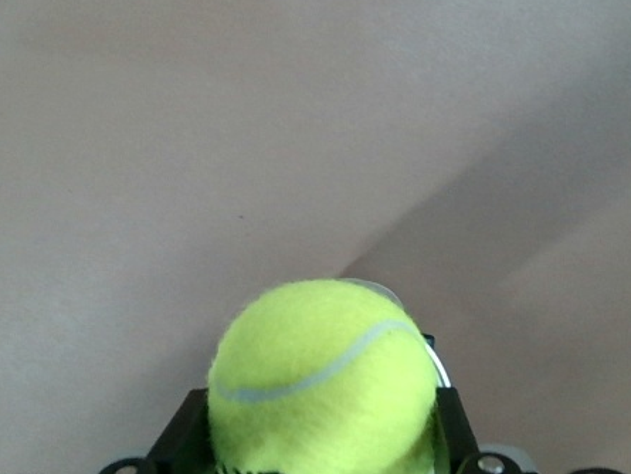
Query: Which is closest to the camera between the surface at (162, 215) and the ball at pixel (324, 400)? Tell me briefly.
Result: The ball at pixel (324, 400), by the look of it.
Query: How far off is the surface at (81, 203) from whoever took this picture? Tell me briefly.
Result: 39.1cm, roughly.
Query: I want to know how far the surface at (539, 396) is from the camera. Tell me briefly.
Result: Somewhere near 38.8cm.
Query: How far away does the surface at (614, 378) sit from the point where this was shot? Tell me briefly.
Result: Depth: 38.2cm.
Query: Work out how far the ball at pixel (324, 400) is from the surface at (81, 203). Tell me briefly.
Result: It comes to 31.3cm.
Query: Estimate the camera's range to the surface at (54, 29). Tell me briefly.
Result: Estimated at 37.4cm.
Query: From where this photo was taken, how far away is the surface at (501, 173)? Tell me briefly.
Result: Looks like 36.7cm.
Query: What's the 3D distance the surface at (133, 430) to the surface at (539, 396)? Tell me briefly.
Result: About 29.4cm, straight-line.
